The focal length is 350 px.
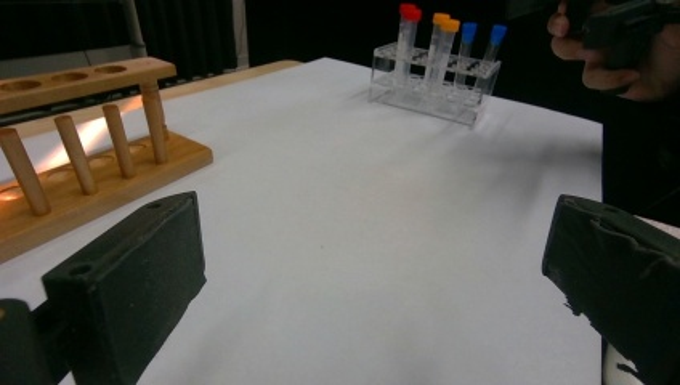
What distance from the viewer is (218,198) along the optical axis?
28.7cm

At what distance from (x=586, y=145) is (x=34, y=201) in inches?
21.87

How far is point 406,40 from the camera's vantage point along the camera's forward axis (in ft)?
1.497

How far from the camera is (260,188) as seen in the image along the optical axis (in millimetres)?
302

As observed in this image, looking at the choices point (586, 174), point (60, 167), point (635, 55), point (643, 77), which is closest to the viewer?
point (60, 167)

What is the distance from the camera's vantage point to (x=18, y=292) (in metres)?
0.195

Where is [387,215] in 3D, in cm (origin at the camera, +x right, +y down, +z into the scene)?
(3.8, 1.8, 28.4)

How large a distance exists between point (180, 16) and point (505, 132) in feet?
7.656

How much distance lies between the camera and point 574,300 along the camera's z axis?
0.075 meters

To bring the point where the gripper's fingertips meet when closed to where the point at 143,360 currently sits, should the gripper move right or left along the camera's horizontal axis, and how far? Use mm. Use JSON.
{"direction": "left", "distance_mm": 46}

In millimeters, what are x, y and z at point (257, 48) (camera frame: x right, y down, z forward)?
(-366, -640, 1540)

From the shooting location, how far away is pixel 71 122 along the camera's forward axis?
22.7 centimetres

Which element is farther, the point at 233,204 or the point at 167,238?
the point at 233,204

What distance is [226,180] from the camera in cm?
30.9

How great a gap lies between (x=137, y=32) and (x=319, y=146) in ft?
5.339

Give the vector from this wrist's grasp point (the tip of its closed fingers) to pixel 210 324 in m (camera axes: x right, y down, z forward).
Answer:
(-0.080, 0.064, 0.075)

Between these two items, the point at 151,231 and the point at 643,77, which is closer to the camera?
the point at 151,231

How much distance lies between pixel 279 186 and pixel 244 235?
0.226 ft

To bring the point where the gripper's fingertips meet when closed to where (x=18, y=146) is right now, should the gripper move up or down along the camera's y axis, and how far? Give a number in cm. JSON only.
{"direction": "up", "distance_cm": 3.5}

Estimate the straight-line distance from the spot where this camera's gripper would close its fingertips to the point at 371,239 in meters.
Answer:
0.147

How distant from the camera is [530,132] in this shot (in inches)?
18.09

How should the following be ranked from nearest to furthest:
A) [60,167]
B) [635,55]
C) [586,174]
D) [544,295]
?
[544,295] < [60,167] < [635,55] < [586,174]

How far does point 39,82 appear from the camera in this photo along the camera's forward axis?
23.7 cm

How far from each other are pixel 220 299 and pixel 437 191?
0.680 feet

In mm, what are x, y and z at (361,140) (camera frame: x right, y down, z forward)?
(25, -61, 400)

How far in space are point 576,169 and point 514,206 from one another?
0.130 metres
